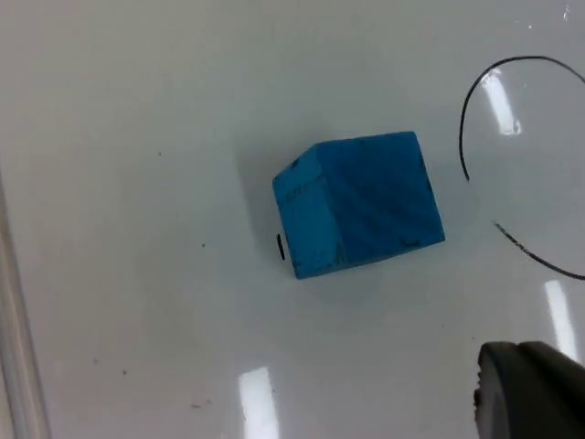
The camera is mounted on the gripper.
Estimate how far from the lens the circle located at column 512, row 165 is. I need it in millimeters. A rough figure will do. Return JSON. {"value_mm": 330}
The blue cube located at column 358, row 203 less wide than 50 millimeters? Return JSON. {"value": false}
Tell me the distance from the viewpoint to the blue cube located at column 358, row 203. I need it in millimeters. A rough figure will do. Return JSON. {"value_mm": 223}
